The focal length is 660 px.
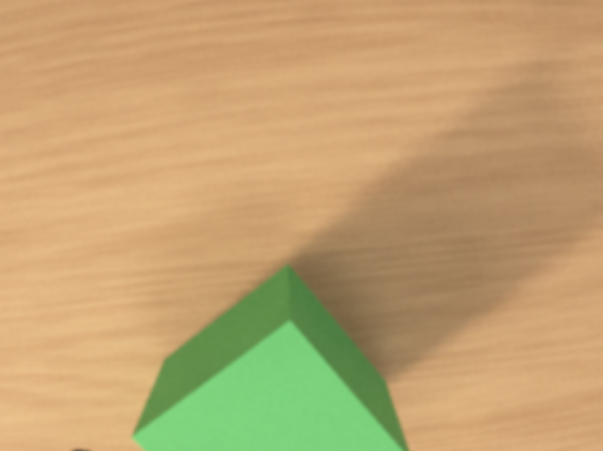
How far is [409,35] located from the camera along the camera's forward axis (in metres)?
0.190

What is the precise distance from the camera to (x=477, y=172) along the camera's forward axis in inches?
7.81

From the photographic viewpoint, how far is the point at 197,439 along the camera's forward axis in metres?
0.157

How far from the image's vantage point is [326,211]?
0.655 feet

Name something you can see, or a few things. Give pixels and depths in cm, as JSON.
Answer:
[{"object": "block", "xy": [272, 417], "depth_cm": 15.7}]

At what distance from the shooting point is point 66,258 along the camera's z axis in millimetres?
200
